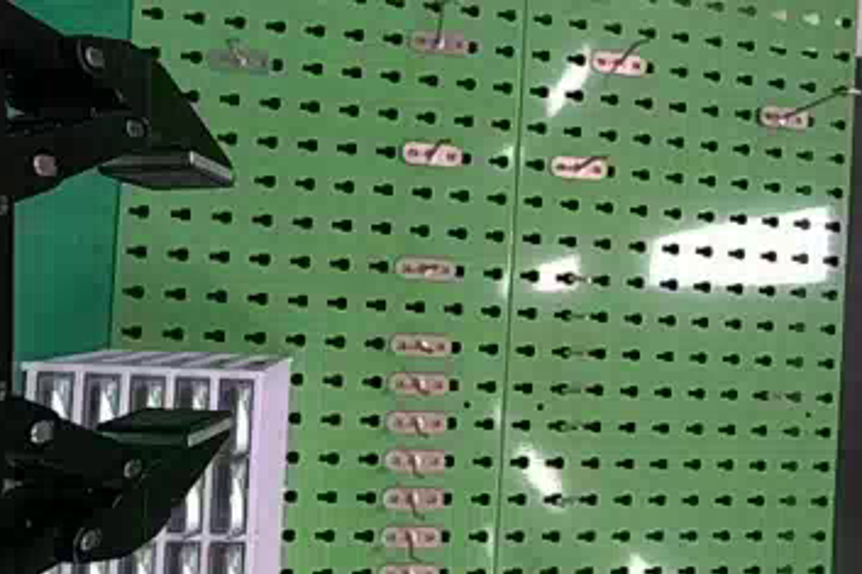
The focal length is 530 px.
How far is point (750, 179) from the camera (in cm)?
73.9
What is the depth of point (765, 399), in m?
0.75
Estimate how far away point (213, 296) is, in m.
0.67
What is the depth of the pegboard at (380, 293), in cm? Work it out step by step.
Physical span ≈ 98.1 cm
Endpoints: (118, 293), (841, 293)
Apparent span = 841 - 118 = 723 px
Depth = focal length × physical span / apparent span = 530 × 98.1 / 723 = 71.9 cm
